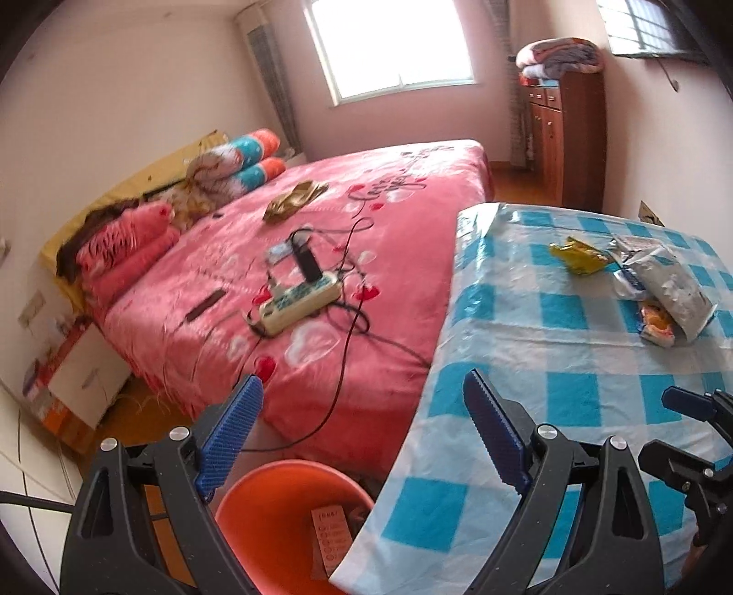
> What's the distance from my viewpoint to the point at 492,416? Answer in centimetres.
Estimated at 8 cm.
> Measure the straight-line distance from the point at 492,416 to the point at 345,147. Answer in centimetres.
My estimate is 304 cm.
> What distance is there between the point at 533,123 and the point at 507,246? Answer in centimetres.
Estimated: 217 cm.
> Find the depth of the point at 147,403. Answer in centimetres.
104 cm or so.
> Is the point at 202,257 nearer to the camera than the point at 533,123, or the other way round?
The point at 202,257.
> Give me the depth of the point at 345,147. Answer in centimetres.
Its depth is about 264 cm.
